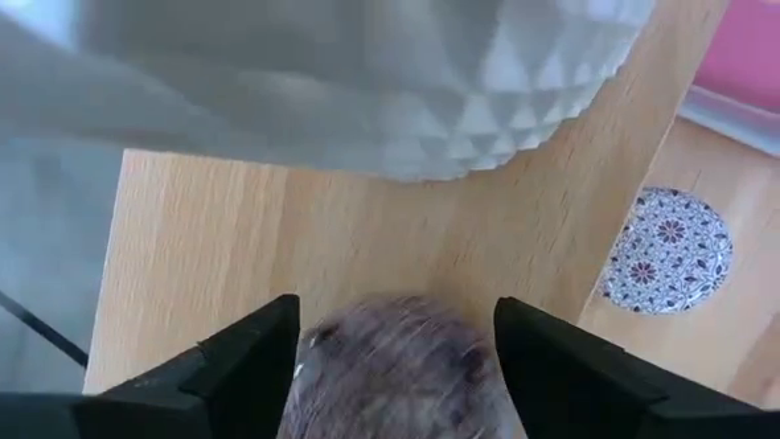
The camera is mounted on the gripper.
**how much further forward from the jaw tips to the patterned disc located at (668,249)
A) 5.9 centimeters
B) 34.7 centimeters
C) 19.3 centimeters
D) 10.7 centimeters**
D

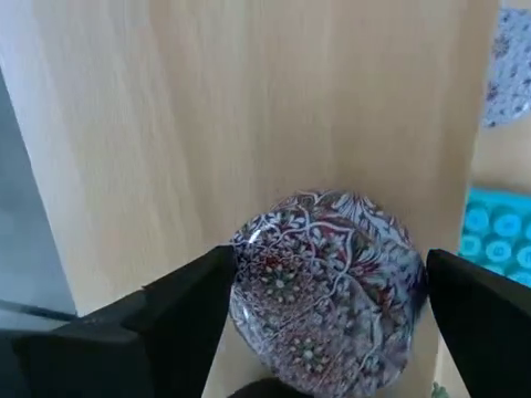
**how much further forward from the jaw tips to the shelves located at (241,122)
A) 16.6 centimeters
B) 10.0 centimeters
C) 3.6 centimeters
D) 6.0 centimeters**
C

